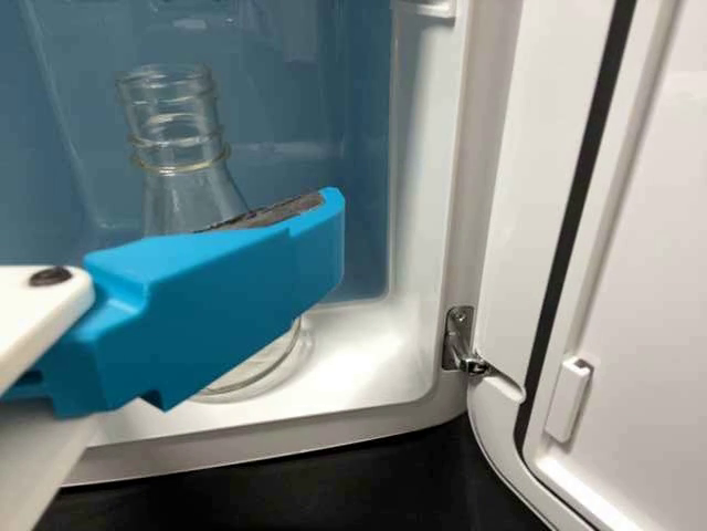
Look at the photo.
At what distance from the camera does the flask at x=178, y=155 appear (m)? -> That's 0.186 m.
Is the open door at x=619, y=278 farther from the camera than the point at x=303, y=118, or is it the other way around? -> The point at x=303, y=118, I'd say.
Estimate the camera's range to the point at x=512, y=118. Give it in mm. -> It's roughly 154 mm from the lens.
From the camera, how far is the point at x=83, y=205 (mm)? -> Estimated at 364 mm.
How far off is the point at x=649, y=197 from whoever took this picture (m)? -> Roughly 0.131 m.
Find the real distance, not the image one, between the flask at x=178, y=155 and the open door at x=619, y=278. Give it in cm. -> Estimated: 15.9 cm.
